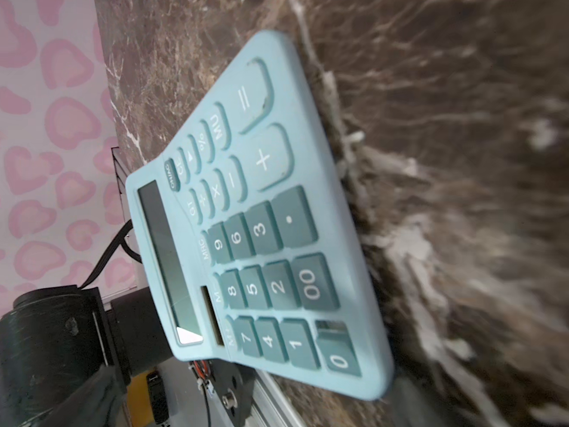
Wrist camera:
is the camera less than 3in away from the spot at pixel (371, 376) nope
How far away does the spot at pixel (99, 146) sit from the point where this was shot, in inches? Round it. 17in
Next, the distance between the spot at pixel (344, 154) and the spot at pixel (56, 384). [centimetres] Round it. 21cm
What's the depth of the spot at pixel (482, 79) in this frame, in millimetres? 66mm
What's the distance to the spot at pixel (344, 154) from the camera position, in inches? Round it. 4in
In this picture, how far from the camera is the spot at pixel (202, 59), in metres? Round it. 0.15m
